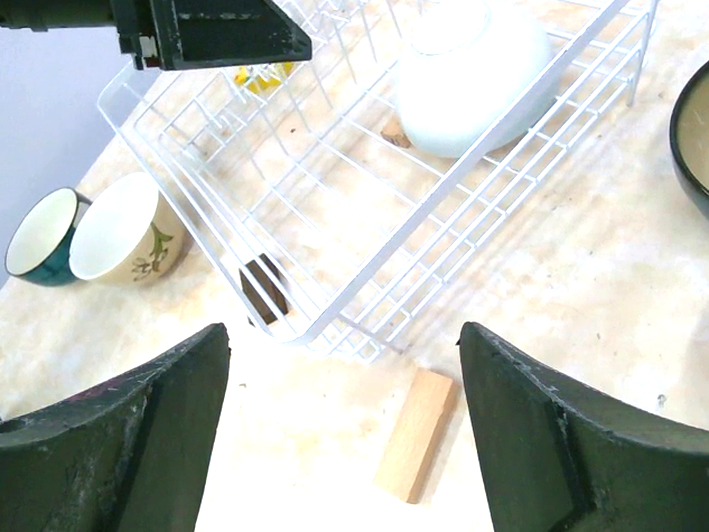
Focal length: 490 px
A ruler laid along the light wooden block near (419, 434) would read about 74 mm.
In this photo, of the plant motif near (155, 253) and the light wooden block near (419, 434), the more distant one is the plant motif.
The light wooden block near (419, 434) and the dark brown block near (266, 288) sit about 180 mm from each other.
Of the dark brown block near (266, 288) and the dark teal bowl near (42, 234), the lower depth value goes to the dark brown block.
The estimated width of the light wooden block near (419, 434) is 28 mm.
